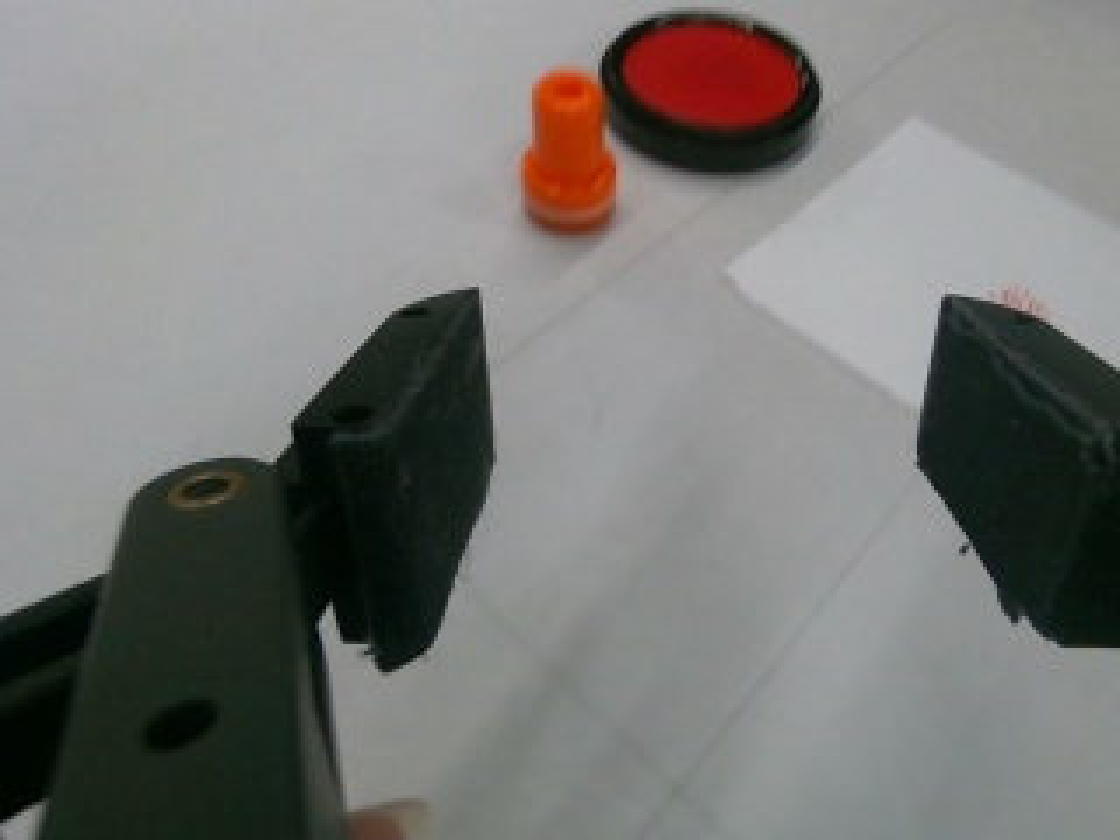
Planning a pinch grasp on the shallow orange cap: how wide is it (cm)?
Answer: 1.9 cm.
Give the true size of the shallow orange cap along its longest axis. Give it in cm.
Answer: 3.8 cm.
